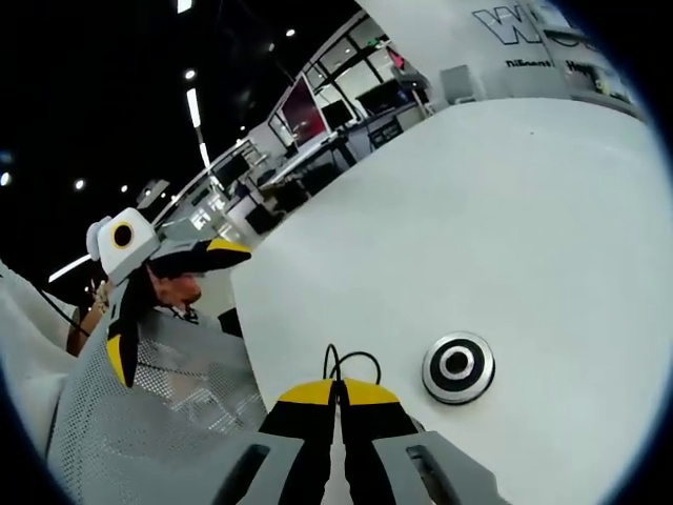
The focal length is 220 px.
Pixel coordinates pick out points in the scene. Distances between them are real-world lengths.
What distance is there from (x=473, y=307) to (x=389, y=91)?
3102mm

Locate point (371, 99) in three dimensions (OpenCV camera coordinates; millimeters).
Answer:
(454, -2339, 2389)

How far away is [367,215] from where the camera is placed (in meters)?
0.328

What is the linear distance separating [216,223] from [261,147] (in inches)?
80.97

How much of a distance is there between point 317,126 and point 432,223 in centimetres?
57.9

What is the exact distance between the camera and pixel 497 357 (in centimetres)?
10.2

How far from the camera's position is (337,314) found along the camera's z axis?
211mm

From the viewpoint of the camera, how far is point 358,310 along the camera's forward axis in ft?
0.653

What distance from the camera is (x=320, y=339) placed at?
0.198 meters

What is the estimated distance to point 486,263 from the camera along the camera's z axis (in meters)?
0.154

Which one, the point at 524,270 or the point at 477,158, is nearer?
the point at 524,270

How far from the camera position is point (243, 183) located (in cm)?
347.4

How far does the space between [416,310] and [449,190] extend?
18.7 centimetres

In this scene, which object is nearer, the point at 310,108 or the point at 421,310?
the point at 421,310

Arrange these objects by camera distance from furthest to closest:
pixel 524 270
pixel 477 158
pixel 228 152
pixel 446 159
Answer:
pixel 228 152
pixel 446 159
pixel 477 158
pixel 524 270

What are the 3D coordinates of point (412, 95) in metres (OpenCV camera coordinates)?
(0.778, -1.831, 1.715)

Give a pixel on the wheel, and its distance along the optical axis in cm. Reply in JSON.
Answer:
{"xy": [457, 368], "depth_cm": 9.9}

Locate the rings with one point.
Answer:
(354, 361)

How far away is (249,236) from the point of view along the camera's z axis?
12.018ft
